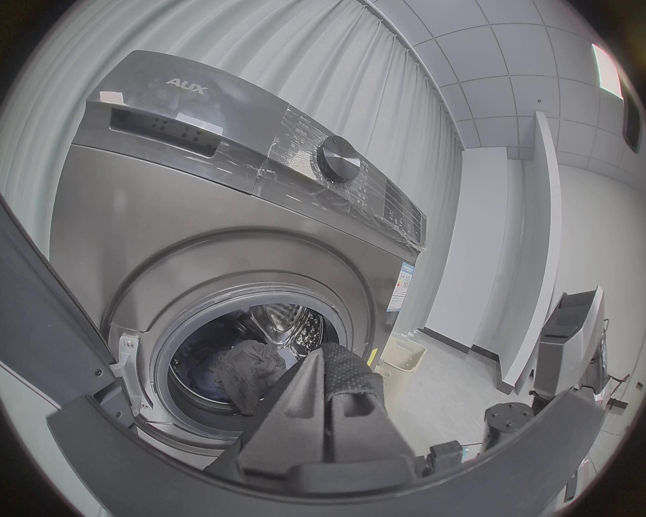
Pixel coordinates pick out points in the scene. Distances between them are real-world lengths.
Could you work out the distance between the spot at x=444, y=380 and the spot at x=342, y=237?
Answer:
approx. 63.3 in
please estimate depth for the spot at x=297, y=178
Answer:
approx. 7.1 in
camera to the spot at x=316, y=146 distance pls
Answer:
approx. 7.3 in
Estimate how far from the lens the spot at x=443, y=259 is.
Answer:
approx. 78.5 in
Next, the distance between the spot at x=316, y=146 and the spot at x=443, y=259.
Answer:
approx. 94.4 in
